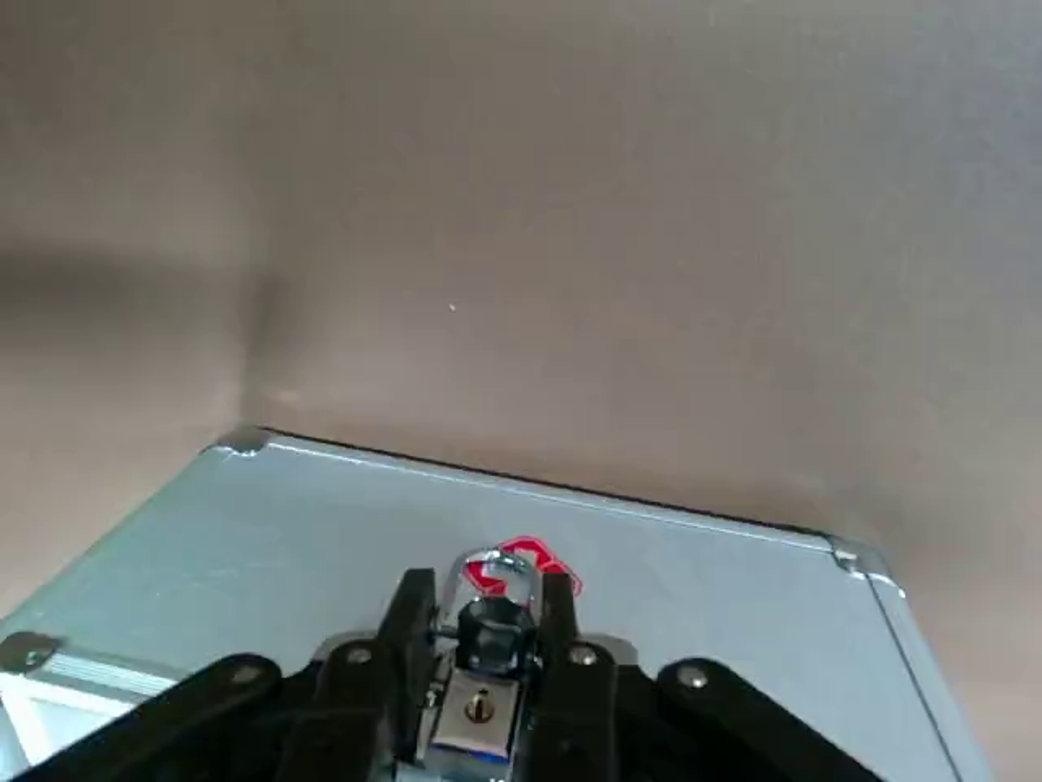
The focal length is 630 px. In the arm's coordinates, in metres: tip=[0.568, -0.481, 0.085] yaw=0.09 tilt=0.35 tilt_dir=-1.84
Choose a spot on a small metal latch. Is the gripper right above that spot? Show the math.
Small metal latch: pixel (476, 717)
Where the gripper would land: (490, 604)
Gap right in the picture ≈ 0.003 m
Gap up in the picture ≈ 0.004 m
Picture right, in the arm's axes = (cos(yaw), sin(yaw)) = (cos(0.09), sin(0.09)) = (0.996, 0.090)
Picture up, in the arm's axes = (-sin(yaw), cos(yaw)) = (-0.090, 0.996)
Move = gap right * picture right + gap up * picture up = 0.003 * (0.996, 0.090) + 0.004 * (-0.090, 0.996) = (0.003, 0.004) m
New position = tip + move = (0.568, -0.481) + (0.003, 0.004) = (0.571, -0.477) m
Distance to move = sqrt(0.003^2 + 0.004^2) = 0.005 m
Lined up (within 0.02 m)? 0.005 < 0.02, so yes
